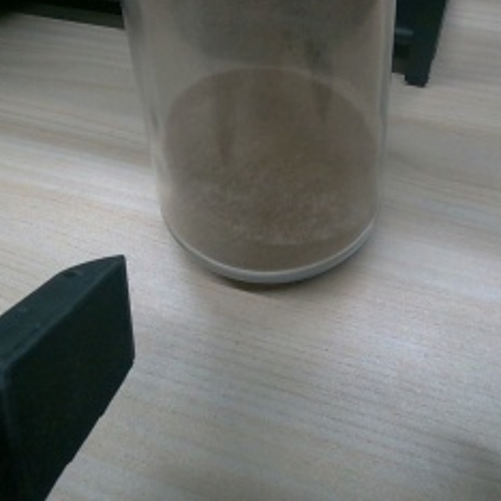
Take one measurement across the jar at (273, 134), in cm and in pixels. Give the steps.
Real span ≈ 8.0 cm
Edges: (150, 134), (384, 134)
Apparent span = 384 - 150 = 234 px
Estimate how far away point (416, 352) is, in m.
0.17
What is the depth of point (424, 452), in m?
0.15
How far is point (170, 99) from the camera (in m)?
0.14
